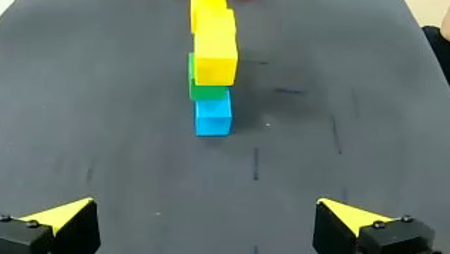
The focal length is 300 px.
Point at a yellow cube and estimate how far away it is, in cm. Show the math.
Pixel: (215, 50)
Edges: (215, 30), (215, 84)
Size in pixels = 84 - 30 = 54 px
Actual size ≈ 4.1 cm
Distance from the camera = focal length · actual size / size in pixels = 300 · 4.1 / 54 = 22.8 cm
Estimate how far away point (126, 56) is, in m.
0.329
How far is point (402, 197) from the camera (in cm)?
24.2
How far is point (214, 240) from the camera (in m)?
0.217
